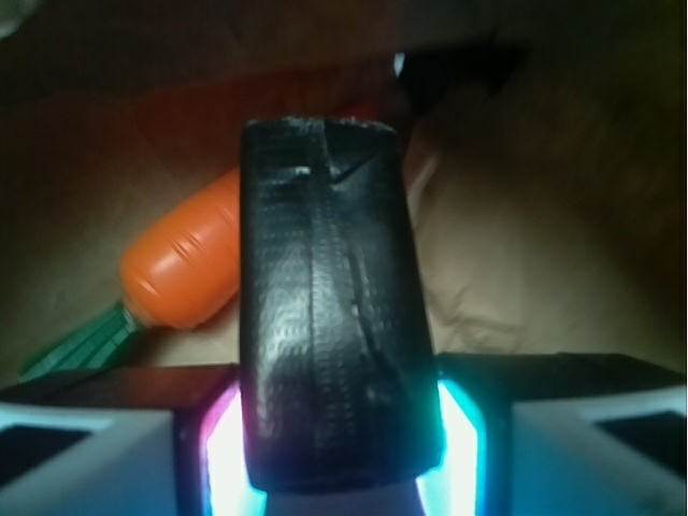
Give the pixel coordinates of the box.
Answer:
(328,311)

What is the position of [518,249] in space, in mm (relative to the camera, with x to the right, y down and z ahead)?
(61, -4, 111)

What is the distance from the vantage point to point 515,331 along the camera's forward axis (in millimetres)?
105

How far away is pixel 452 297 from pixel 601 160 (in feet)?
0.211

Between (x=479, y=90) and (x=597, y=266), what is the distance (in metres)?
0.068

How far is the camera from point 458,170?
11.9 centimetres

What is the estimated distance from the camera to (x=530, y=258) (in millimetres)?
110

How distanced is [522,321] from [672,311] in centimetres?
5.3

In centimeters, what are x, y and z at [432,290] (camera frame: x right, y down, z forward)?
(3.3, 0.9, 11.0)

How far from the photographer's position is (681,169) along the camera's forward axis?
9.4 cm

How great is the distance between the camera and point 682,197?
97mm

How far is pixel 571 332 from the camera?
104 millimetres

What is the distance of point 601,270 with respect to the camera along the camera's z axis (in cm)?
10.8

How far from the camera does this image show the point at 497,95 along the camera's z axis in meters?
0.110

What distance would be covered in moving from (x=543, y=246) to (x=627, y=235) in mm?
29
